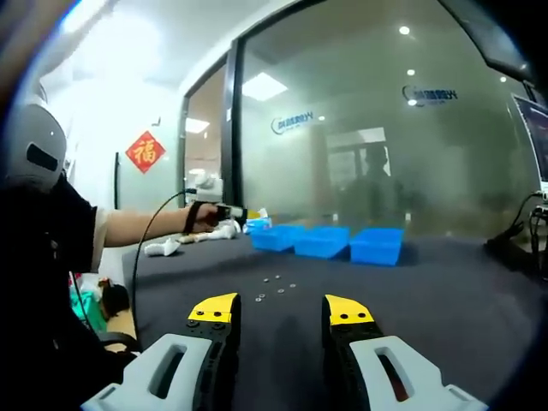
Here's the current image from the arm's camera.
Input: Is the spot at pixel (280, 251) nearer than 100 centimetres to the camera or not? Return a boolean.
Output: True
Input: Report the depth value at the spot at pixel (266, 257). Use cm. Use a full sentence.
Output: In this image, the depth of the spot at pixel (266, 257) is roughly 48.5 centimetres.
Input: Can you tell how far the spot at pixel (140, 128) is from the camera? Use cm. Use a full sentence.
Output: Relative to the camera, the spot at pixel (140, 128) sits at a depth of 126.4 centimetres.
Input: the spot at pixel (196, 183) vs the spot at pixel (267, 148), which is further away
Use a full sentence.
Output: Comparing how far the spot at pixel (196, 183) and the spot at pixel (267, 148) are from the camera, the farther is the spot at pixel (267, 148).
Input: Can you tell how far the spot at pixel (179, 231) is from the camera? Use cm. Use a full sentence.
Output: Relative to the camera, the spot at pixel (179, 231) sits at a depth of 38.7 centimetres.
